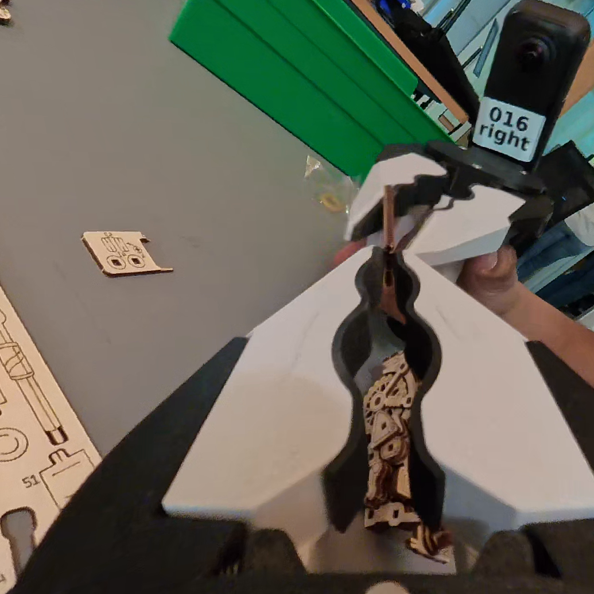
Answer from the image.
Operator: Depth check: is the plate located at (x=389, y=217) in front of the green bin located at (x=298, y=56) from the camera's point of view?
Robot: yep
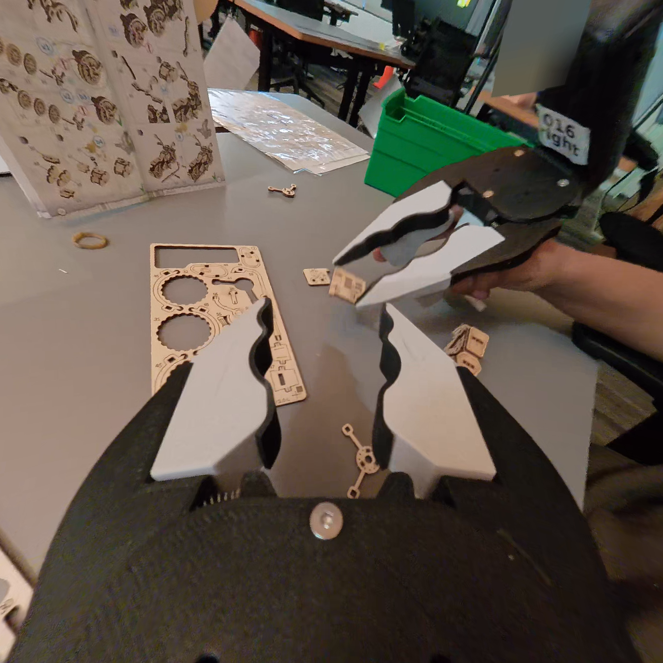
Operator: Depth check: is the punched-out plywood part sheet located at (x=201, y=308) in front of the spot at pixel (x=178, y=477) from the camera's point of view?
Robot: nope
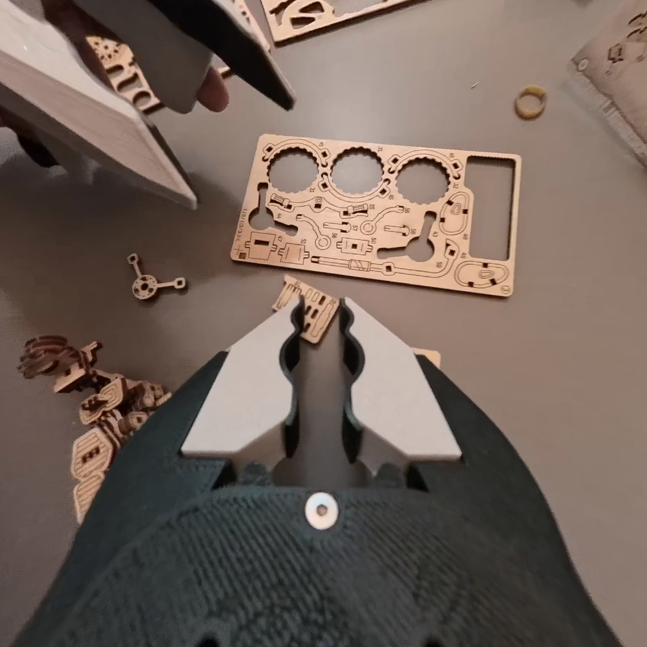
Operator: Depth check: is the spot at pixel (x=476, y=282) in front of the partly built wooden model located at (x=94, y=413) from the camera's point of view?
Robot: nope
